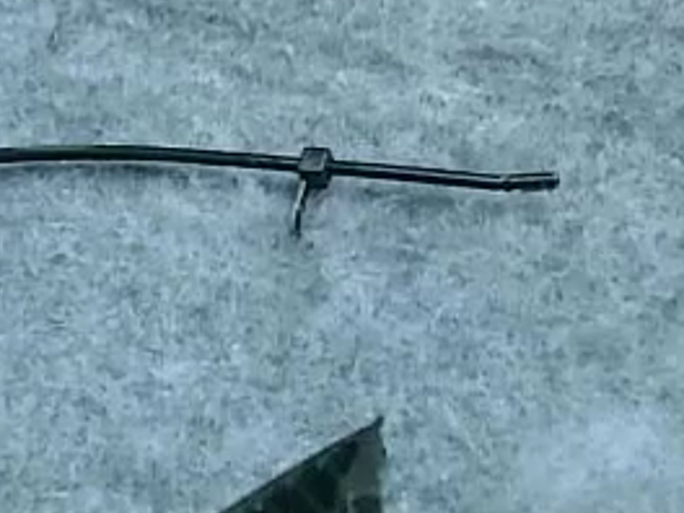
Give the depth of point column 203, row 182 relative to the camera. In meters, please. 0.174m
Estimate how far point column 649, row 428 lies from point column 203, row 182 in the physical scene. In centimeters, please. 7.3cm
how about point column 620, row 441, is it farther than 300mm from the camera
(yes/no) no
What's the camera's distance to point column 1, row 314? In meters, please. 0.175m
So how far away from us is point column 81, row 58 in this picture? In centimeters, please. 18.2cm
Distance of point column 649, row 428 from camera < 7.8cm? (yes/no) no
